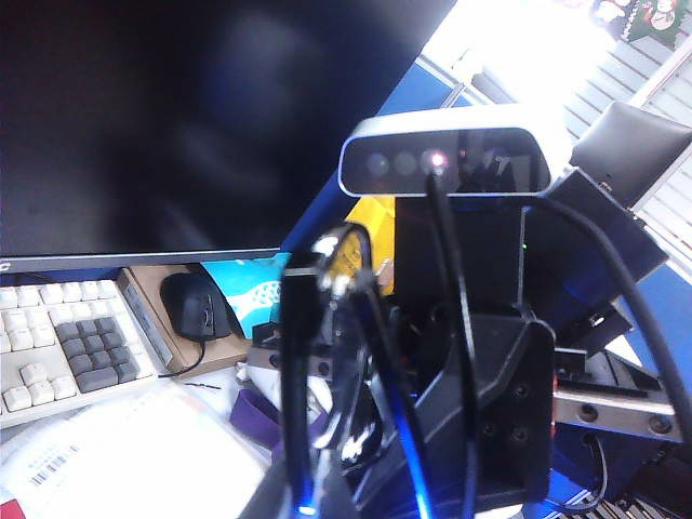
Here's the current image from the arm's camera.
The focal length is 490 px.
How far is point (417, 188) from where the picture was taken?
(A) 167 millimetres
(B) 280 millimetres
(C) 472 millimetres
(A) 167 millimetres
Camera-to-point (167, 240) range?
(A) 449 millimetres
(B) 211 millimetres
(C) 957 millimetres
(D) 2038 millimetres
(A) 449 millimetres
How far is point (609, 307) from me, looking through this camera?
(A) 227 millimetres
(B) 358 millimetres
(A) 227 millimetres
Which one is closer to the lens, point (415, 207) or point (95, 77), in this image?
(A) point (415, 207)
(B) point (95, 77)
(A) point (415, 207)
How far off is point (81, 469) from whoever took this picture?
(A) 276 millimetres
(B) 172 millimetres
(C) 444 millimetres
(C) 444 millimetres
